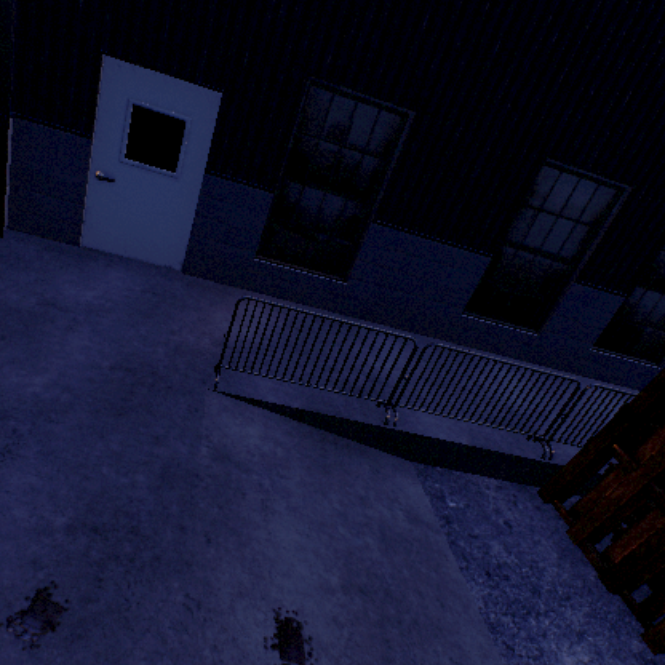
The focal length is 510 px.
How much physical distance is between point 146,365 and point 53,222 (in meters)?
3.32

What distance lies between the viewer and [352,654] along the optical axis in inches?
129

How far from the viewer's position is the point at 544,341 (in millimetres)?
9271

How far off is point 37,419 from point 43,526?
110 cm

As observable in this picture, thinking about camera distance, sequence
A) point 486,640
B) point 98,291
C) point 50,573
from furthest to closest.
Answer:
point 98,291, point 486,640, point 50,573

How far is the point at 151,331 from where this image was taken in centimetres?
568

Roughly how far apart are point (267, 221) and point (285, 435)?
11.9 feet

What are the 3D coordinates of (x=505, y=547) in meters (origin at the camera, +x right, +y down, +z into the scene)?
(1.67, 2.14, 5.23)

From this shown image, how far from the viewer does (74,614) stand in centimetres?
259

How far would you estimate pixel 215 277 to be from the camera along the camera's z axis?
25.2 ft

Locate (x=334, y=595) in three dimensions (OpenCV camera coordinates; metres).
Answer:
(0.00, 1.91, 3.62)

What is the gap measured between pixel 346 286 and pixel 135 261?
3.23 meters

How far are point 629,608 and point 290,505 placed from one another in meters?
3.44

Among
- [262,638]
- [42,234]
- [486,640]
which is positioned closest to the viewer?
[262,638]

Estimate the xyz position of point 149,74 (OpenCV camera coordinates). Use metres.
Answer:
(-2.35, -3.25, 6.43)

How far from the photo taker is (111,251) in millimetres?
7279

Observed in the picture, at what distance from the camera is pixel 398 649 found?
138 inches

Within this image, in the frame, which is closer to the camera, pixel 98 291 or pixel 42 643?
pixel 42 643

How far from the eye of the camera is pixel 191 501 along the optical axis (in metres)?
3.66

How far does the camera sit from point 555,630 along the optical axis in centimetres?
448

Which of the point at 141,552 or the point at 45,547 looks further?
the point at 141,552

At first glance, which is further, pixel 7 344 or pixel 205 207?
pixel 205 207

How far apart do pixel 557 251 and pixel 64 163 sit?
742 centimetres
